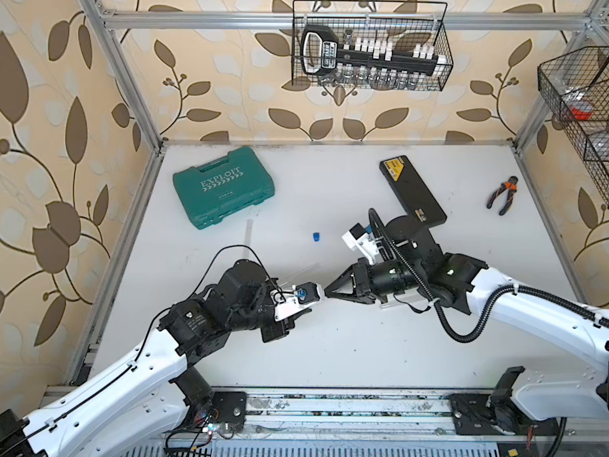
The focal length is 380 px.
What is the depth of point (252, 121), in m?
1.202
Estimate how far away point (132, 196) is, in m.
1.155
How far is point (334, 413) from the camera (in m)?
0.763
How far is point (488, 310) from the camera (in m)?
0.524
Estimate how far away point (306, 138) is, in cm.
125.9
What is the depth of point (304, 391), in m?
0.783
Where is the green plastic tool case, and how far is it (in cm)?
(210, 191), 104.8 cm
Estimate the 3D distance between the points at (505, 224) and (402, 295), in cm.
52.7
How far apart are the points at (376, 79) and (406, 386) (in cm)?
67.3
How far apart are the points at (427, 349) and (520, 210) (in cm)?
49.6
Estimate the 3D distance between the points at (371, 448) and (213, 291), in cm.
44.3
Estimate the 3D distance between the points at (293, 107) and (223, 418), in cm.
80.5
